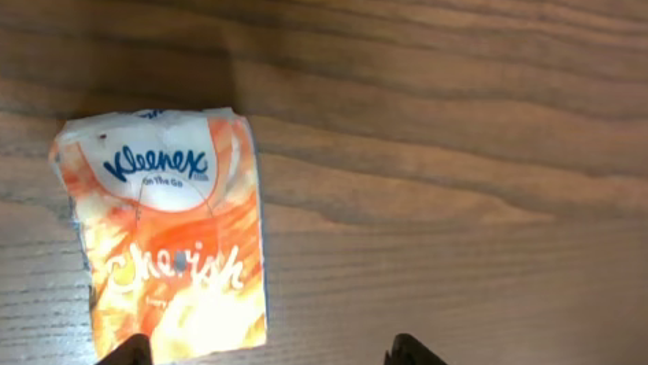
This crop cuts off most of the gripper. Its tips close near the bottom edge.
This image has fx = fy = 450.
Could you tell me how far to the left or right the orange-red packet at pixel x=156, y=169 is from the fingers? Reply in plain English. Answer: The lateral shift required before the jaws line up with the orange-red packet at pixel x=156, y=169 is 1.1 in left.
Looking through the gripper camera, what's the vertical distance between the gripper's aim line and the orange-red packet at pixel x=156, y=169? Reply in plain English. Answer: To line the gripper up with the orange-red packet at pixel x=156, y=169 in its own frame, it must move 1.1 in up.
How far away along the pointing direction is the orange-red packet at pixel x=156, y=169 from the gripper fingertips? Reply in plain English. Answer: Looking down the gripper's axis, the fingertips are behind the orange-red packet at pixel x=156, y=169 by 1.5 in.
